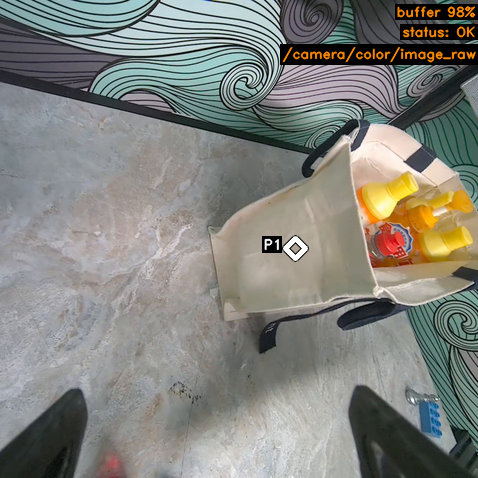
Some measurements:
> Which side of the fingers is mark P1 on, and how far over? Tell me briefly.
Roughly 89mm to the right.
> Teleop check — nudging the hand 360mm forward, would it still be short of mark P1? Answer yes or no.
No.
